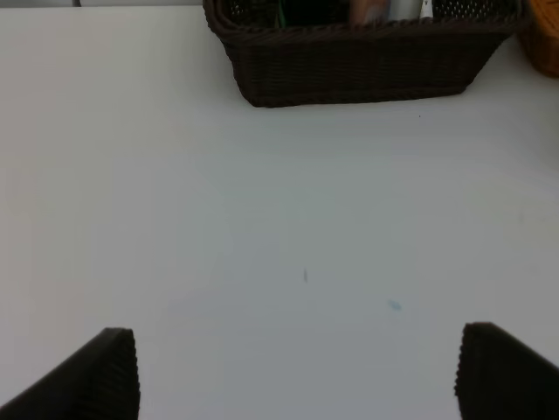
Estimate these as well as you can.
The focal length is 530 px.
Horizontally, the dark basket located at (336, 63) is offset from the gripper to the right.
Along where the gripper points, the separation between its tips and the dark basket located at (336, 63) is 0.396 m.
